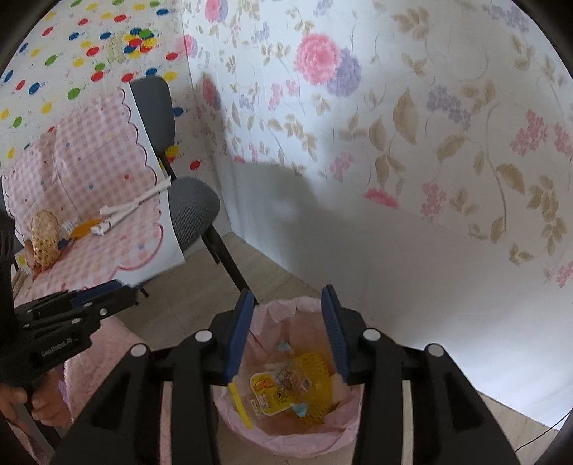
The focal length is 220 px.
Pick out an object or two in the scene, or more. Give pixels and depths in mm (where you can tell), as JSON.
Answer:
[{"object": "pink checked cover", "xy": [107, 247], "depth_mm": 292}, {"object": "yellow snack wrapper", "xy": [267, 393], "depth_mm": 347}, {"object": "grey chair", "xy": [193, 207], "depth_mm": 330}, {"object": "woven basket", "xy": [45, 236]}, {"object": "pink fluffy rug", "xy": [91, 365]}, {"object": "pink bag", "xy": [287, 435]}]

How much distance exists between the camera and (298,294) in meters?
0.755

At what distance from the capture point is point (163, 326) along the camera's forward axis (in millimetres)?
716

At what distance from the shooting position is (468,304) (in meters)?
0.305

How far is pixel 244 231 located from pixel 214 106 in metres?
0.553

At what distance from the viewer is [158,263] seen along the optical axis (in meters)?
0.265

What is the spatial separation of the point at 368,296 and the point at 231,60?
75.9 centimetres

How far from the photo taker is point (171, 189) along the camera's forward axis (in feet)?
1.469

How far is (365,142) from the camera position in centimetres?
33.9

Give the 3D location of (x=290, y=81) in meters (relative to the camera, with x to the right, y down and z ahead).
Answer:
(0.010, -0.335, 0.373)

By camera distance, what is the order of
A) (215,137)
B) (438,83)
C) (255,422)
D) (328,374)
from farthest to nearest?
(215,137) > (328,374) > (255,422) > (438,83)

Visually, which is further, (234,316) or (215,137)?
(215,137)

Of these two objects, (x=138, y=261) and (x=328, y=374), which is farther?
(x=328, y=374)

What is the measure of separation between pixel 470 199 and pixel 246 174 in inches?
25.35

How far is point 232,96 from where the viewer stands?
1.775ft

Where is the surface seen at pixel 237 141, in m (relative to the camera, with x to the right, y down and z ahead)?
(-0.156, -0.322, 0.648)

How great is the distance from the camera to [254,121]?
536mm

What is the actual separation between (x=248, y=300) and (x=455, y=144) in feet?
1.073
